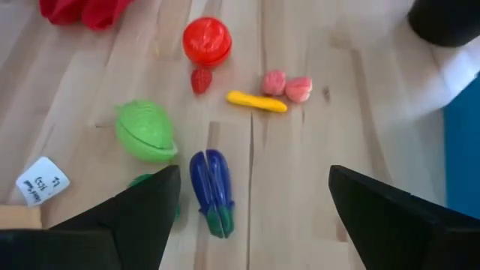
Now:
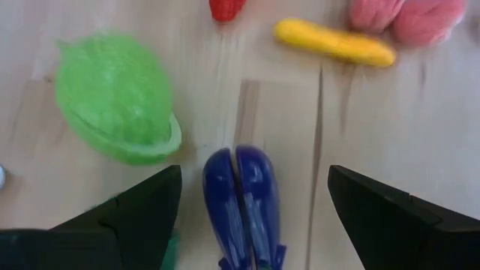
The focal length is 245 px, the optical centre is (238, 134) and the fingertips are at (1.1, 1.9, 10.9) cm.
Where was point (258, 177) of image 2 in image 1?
[217, 163]
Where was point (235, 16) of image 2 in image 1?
[205, 90]
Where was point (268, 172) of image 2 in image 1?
[223, 163]
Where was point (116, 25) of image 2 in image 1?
[141, 96]
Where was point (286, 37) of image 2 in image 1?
[231, 100]
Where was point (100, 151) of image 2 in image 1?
[136, 154]
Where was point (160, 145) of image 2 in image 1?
[168, 150]
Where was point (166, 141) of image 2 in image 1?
[170, 149]
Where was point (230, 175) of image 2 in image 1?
[203, 163]
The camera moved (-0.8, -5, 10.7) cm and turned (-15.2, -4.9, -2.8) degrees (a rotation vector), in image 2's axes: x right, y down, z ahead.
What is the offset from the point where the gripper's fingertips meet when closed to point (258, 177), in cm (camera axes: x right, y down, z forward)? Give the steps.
Same point in image 1: (217, 163)
Lens distortion: small
Corrected for the turn = (217, 163) rotated by (15.2, 4.9, 2.8) degrees = (238, 97)
Shift in y = 97 - 177 = -80 px
Pixels from centre = 97 - 134 = -37 px
Depth = (focal length · move down - pixels from centre · move ahead) / shift = (245 · (-5) - (-37) · 10.7) / (-80) = (-1225 - (-395.9)) / (-80) = -829.1 / (-80) = 10.4 cm
Right of the camera = (x - centre x) · depth / focal length = (258 - 238) · 10.4 / 245 = 0.8 cm
Down from the camera = (y - centre y) · depth / focal length = (177 - 134) · 10.4 / 245 = 1.8 cm
Offset = (right, down, depth) - fingertips = (0.8, 1.8, 10.4) - (1.1, 1.9, 10.9) = (-0.3, -0.1, -0.5) cm
Between the fingers? yes
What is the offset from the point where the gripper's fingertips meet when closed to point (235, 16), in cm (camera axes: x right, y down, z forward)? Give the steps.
Same point in image 1: (205, 90)
Lens distortion: small
Corrected for the turn = (205, 90) rotated by (15.2, 4.9, 2.8) degrees = (228, 17)
Shift in x = 228 - 235 = -7 px, too small to triangulate
Depth ≈ 13.8 cm
Right of the camera = (x - centre x) · depth / focal length = (235 - 238) · 13.8 / 245 = -0.2 cm
Down from the camera = (y - centre y) · depth / focal length = (16 - 134) · 13.8 / 245 = -6.6 cm
Offset = (right, down, depth) - fingertips = (-0.2, -6.6, 13.8) - (1.1, 1.9, 10.9) = (-1.3, -8.5, 2.9) cm
Between the fingers? no
